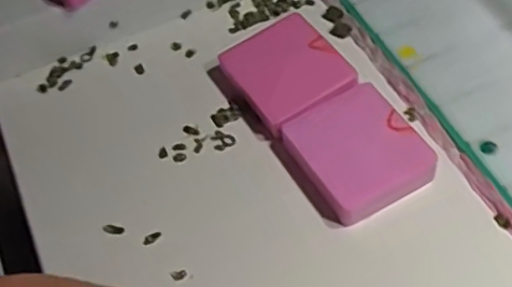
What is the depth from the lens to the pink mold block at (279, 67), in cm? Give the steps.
Opposite edges: (243, 99), (330, 42)
Actual span across the view ~ 7.1 cm
Span in the image = sqrt((330 - 243)**2 + (99 - 42)**2) = 104 px
Focal length ~ 700 px
Distance from the camera = focal length * actual span / span in the image = 700 * 7.1 / 104 = 47.8 cm
